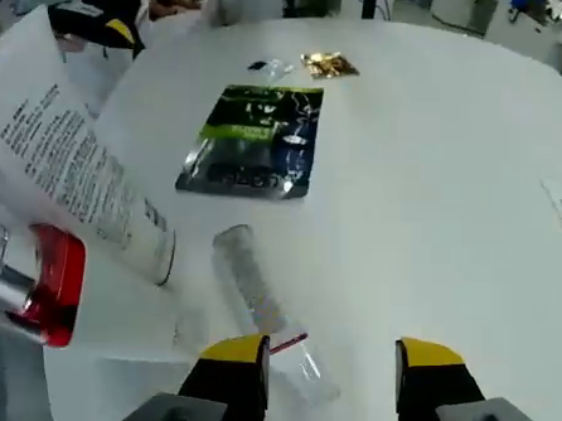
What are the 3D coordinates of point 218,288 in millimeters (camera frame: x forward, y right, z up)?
(181, -46, -54)

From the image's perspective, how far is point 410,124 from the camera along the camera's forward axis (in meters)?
0.253

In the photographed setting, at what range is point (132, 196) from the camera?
0.394ft

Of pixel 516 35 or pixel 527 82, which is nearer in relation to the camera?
pixel 527 82

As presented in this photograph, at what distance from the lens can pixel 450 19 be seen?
2.287 metres

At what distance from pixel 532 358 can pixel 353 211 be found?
0.209 metres

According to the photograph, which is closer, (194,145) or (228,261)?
(228,261)

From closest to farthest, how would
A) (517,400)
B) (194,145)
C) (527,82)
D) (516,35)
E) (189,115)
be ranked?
(517,400) → (194,145) → (189,115) → (527,82) → (516,35)

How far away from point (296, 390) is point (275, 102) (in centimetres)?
26.9

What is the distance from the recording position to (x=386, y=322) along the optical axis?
0.158m

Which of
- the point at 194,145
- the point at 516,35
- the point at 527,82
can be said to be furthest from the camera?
the point at 516,35

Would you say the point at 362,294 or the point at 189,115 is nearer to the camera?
the point at 362,294

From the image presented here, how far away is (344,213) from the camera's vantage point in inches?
8.00

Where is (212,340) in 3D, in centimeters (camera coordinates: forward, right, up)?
(16.2, -5.0, -8.7)

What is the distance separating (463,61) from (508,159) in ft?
0.853

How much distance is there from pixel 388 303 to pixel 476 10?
156.45 inches

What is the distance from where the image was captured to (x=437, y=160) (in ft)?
0.739

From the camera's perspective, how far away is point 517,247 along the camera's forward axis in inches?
6.68

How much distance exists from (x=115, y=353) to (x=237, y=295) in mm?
104

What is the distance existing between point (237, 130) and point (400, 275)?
0.198 metres

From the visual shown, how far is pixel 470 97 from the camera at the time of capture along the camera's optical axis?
283 mm

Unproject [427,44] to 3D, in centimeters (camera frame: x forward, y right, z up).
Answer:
(37.3, 26.0, 31.9)

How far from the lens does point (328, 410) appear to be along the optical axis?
0.133 m
